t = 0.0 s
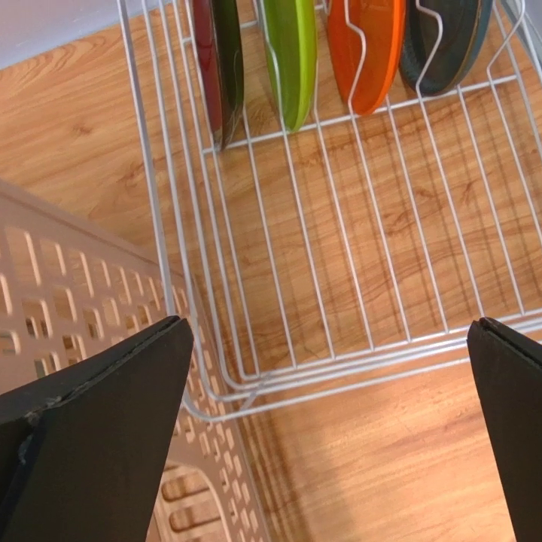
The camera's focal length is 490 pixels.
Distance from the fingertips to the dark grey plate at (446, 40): 28.7 cm.
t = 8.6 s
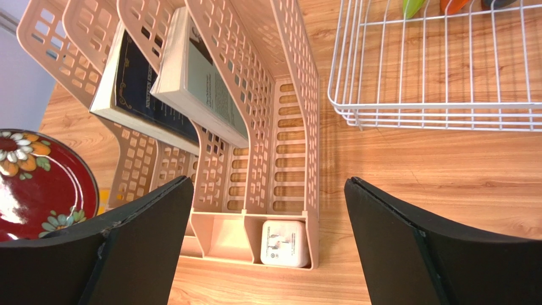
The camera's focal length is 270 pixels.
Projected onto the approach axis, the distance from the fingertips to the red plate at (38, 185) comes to 9.4 cm.
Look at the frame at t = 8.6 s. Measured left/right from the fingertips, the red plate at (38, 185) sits 27.6 cm to the left.
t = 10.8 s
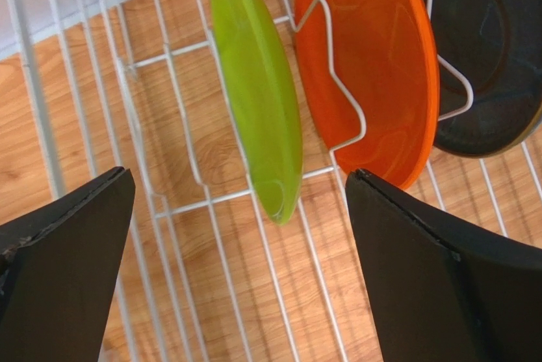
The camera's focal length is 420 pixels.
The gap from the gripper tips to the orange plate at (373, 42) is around 11.4 cm.
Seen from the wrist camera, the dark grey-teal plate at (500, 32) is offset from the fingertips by 13.1 cm to the right.
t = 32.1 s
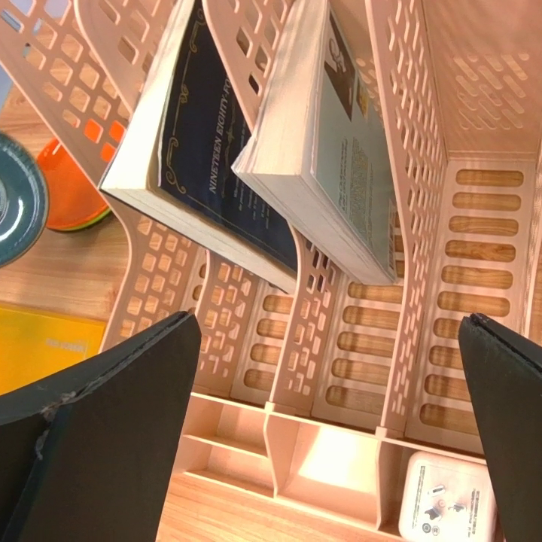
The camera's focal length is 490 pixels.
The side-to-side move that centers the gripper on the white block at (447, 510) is 7.7 cm to the right.
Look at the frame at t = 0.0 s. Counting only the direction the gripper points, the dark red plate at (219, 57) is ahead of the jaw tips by 22.2 cm.
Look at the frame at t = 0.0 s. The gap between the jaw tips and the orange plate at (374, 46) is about 25.9 cm.
